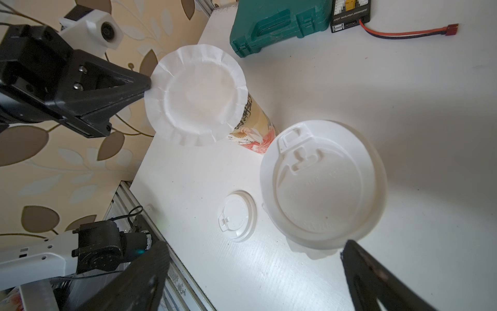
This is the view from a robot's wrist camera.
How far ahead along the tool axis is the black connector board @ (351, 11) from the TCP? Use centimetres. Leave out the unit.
34.9
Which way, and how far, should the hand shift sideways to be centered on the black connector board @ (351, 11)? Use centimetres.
right 18.5
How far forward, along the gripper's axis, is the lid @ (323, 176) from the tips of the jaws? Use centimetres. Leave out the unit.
4.0
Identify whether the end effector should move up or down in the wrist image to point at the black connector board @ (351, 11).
up
